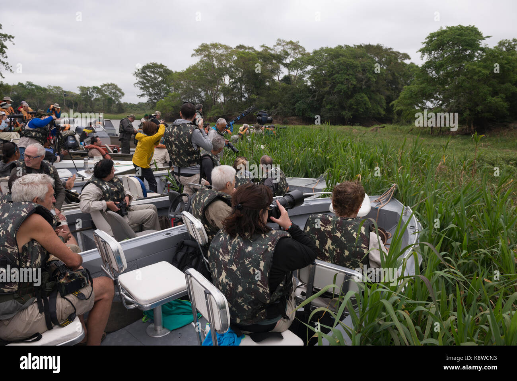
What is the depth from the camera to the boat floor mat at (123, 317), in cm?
236.5
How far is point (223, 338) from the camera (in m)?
1.604
